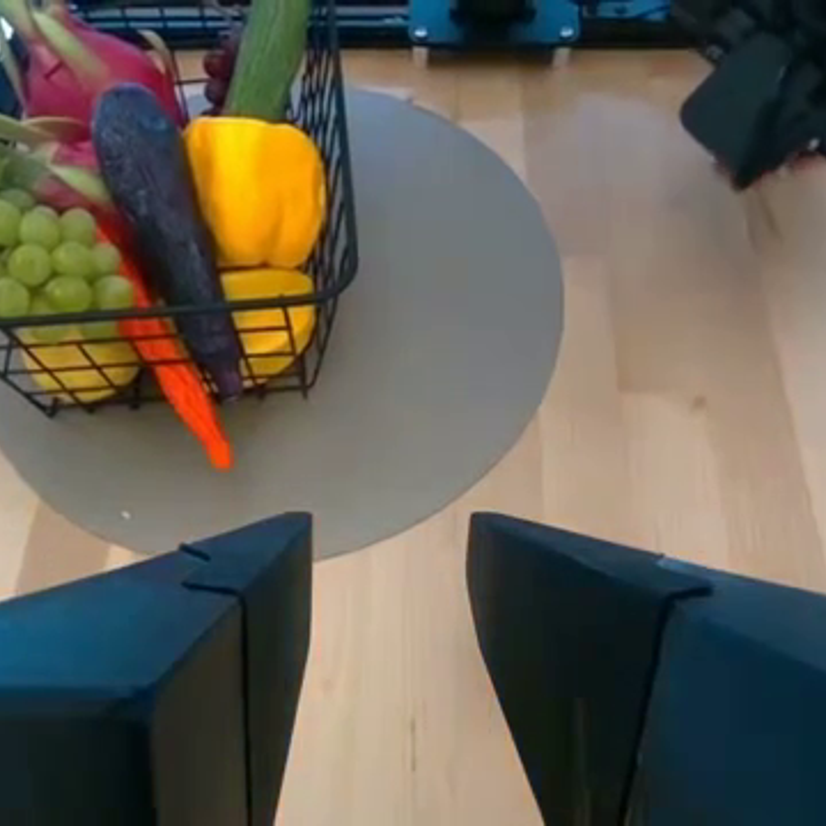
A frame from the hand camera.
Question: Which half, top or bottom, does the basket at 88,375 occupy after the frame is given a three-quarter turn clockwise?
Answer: bottom

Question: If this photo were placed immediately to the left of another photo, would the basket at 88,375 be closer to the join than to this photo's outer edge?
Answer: no

